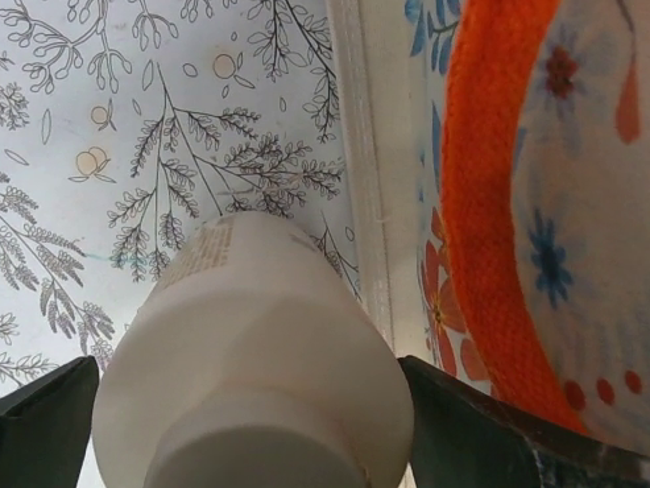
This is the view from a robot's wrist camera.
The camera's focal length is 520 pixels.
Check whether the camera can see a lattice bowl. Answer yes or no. No
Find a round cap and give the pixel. (251, 416)
